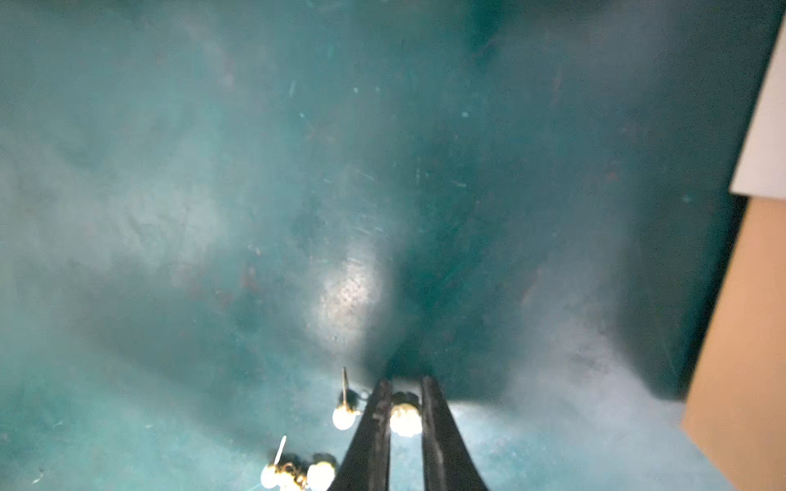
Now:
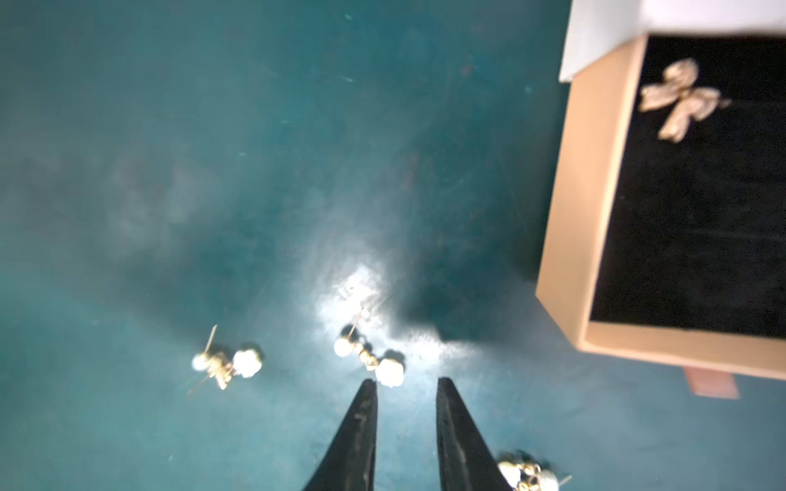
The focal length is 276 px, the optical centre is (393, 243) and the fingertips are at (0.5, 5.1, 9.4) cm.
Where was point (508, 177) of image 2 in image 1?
[651, 295]
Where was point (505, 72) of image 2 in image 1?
[659, 178]
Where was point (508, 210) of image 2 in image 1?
[647, 324]
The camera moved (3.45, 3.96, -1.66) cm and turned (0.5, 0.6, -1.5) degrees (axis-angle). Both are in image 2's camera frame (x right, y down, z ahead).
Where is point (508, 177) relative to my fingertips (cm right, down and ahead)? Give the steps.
Match in image 1: (651, 295)
Lens distortion: small
Corrected for the turn = (651, 295) rotated by (-0.5, -0.6, 1.5) degrees = (645, 304)
Parallax in x = 645 - 508 = 137 px
Pixels from centre = 645 - 393 = 252 px
Depth = (focal length · move right - pixels from centre · move ahead) / parallax = (276 · 3.45 - 252 · (-1.66)) / 137 = (952.2 - (-418.32)) / 137 = 1370.52 / 137 = 10.0 cm
Right of the camera ≈ 4.2 cm
Down from the camera ≈ -2.2 cm
Offset = (right, down, depth) - fingertips = (4.2, -2.2, 10.0) - (0.5, 5.1, 9.4) = (3.7, -7.3, 0.6) cm
Would closing now pinch that exact spot? no
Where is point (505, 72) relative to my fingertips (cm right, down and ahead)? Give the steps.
Match in image 1: (659, 178)
Lens distortion: small
Corrected for the turn = (659, 178) rotated by (-0.5, -0.6, 1.5) degrees = (655, 188)
Parallax in x = 655 - 505 = 150 px
Pixels from centre = 655 - 393 = 262 px
Depth = (focal length · move right - pixels from centre · move ahead) / parallax = (276 · 3.45 - 262 · (-1.66)) / 150 = (952.2 - (-434.92)) / 150 = 1387.12 / 150 = 9.2 cm
Right of the camera ≈ 3.8 cm
Down from the camera ≈ -5.4 cm
Offset = (right, down, depth) - fingertips = (3.8, -5.4, 9.2) - (0.5, 5.1, 9.4) = (3.3, -10.5, -0.2) cm
Would closing now pinch that exact spot? no
